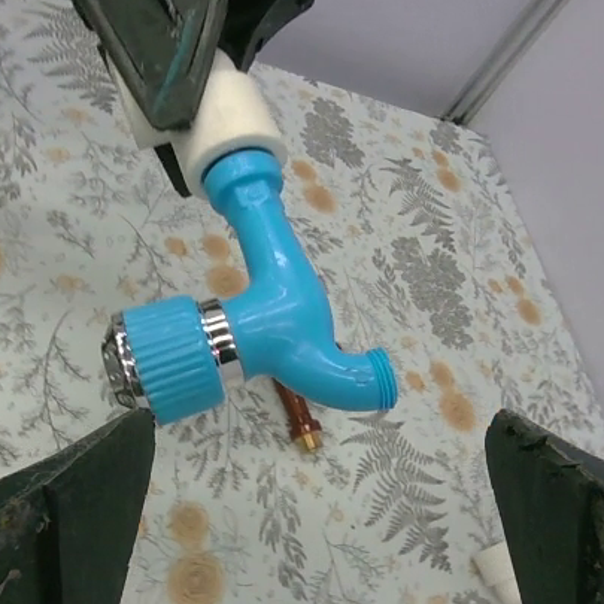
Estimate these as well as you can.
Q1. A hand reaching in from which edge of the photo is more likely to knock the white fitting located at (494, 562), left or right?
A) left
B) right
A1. B

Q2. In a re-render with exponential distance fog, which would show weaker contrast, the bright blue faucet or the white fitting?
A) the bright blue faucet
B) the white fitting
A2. B

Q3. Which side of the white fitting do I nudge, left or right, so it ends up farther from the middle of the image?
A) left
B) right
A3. A

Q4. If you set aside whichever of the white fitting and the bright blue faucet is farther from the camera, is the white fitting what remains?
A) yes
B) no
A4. B

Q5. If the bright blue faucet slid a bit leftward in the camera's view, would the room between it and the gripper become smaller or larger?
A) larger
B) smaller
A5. A

